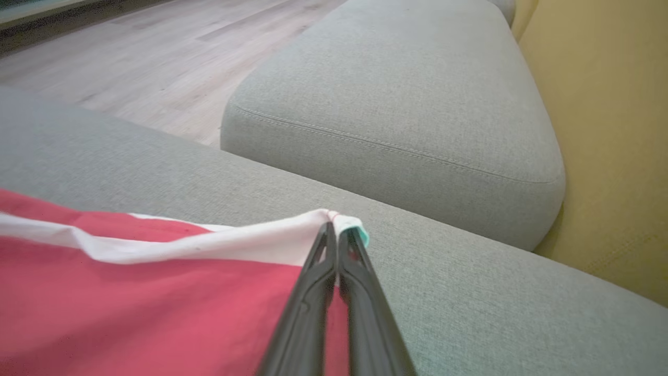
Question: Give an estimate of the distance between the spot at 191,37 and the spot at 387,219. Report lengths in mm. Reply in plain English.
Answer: I'd say 1987mm.

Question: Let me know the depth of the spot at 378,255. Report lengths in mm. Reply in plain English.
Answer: Approximately 217mm.

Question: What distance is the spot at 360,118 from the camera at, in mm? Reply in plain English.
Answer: Estimated at 387mm.

